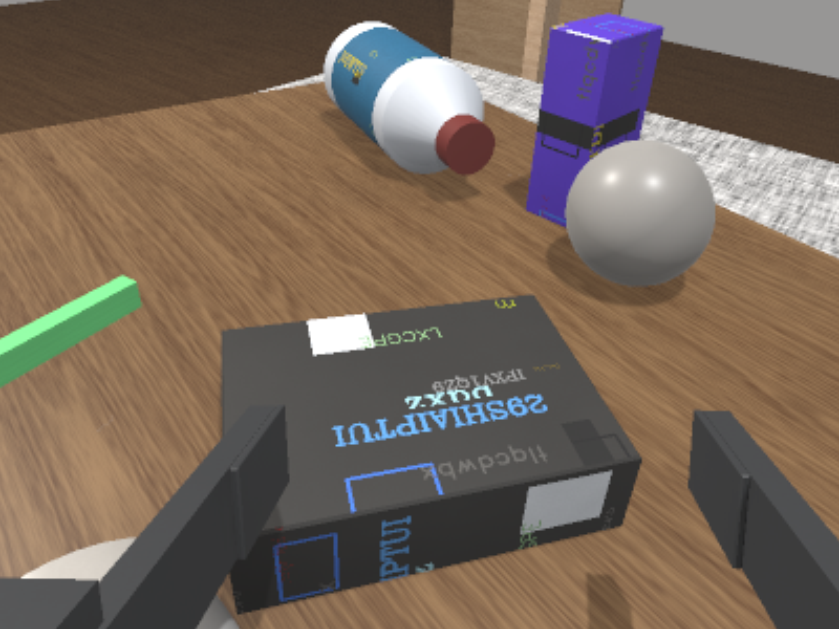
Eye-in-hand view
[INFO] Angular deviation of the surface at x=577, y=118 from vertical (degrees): 0
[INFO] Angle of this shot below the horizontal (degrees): 36
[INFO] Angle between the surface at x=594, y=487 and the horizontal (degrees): 90
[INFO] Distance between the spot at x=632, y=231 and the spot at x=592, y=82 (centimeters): 8
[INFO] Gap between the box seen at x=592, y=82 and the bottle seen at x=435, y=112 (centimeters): 2
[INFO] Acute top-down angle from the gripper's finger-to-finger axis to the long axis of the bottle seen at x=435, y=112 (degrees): 59
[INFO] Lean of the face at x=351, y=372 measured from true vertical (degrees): 90
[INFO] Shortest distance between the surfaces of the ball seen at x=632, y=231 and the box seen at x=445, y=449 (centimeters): 5
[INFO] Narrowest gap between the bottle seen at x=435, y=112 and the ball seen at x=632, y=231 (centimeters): 6
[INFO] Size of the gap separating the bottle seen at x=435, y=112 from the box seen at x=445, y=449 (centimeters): 13
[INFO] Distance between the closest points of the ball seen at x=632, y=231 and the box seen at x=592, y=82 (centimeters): 1
